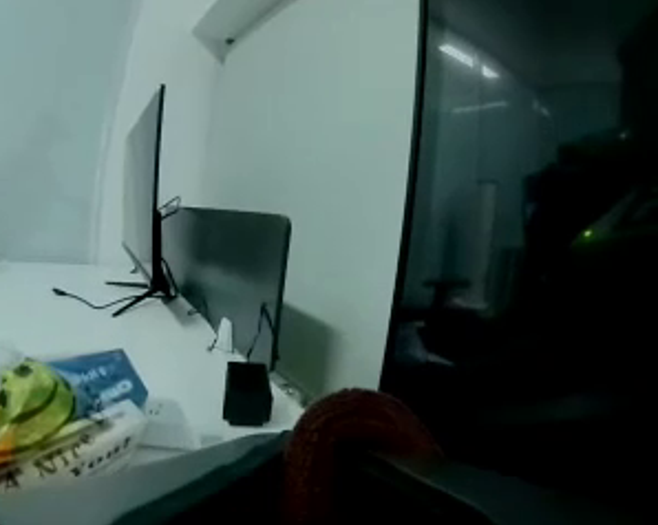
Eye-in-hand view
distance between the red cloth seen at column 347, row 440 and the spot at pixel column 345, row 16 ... 88.3 cm
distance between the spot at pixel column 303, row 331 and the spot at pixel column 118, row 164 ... 101.4 cm
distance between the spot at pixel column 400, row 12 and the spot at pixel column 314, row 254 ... 54.1 cm
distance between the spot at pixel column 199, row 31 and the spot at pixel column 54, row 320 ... 126.7 cm
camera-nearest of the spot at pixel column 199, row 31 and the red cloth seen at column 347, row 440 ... The red cloth seen at column 347, row 440
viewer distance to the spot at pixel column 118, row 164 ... 114.2 cm
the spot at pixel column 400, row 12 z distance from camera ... 57.3 cm
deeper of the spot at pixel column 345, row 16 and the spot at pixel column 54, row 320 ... The spot at pixel column 345, row 16
